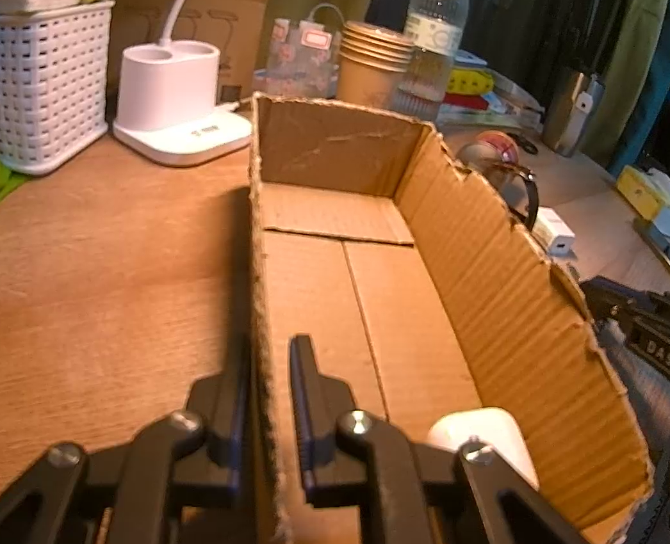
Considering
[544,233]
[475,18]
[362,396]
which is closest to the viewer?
[362,396]

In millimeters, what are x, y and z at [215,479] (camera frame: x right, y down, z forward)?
(-21, 41, 66)

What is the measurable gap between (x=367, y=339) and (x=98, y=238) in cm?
15.4

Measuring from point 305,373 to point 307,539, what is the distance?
6.5 cm

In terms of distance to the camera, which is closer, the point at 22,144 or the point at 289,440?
the point at 289,440

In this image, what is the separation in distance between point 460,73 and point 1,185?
57.1cm

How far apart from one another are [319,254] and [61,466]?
0.18 m

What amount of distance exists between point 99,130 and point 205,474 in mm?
294

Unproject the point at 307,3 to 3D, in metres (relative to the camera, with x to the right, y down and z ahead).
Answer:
(-0.021, -0.343, 0.420)

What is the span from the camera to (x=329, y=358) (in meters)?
0.18

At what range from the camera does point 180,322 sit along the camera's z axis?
0.17 metres

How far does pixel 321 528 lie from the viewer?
11.5cm

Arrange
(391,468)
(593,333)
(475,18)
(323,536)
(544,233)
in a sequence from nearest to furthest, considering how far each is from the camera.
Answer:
(391,468)
(323,536)
(593,333)
(544,233)
(475,18)

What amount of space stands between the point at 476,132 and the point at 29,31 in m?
0.54

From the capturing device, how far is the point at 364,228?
0.25 metres

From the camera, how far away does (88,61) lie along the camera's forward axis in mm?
207

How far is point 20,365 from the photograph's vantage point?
0.12 metres

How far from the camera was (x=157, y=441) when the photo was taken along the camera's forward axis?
0.224 ft

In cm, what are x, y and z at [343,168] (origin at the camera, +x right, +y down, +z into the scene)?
(0.7, -7.2, 26.8)

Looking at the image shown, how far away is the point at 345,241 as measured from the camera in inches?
9.52

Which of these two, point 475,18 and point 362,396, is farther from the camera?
point 475,18

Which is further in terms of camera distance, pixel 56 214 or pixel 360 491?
pixel 56 214

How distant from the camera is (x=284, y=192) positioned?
260 millimetres
